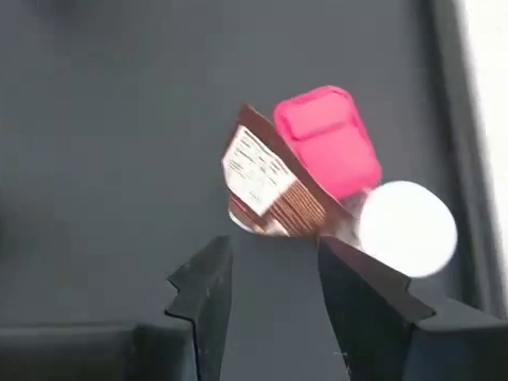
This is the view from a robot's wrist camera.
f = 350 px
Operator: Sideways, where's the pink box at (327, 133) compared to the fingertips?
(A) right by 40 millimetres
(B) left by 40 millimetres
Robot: (A) right by 40 millimetres
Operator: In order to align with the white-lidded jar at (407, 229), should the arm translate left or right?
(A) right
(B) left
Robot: (A) right
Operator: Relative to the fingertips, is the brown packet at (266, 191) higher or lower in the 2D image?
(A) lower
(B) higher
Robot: (B) higher
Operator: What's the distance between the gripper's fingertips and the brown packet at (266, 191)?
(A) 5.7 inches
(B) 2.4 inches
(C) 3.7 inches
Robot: (C) 3.7 inches
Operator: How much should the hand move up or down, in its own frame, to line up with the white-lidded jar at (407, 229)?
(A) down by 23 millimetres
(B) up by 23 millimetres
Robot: (A) down by 23 millimetres
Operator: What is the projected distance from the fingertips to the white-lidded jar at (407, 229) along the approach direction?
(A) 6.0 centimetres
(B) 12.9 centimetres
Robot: (A) 6.0 centimetres
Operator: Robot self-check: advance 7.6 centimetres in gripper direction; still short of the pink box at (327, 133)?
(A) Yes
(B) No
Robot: (A) Yes
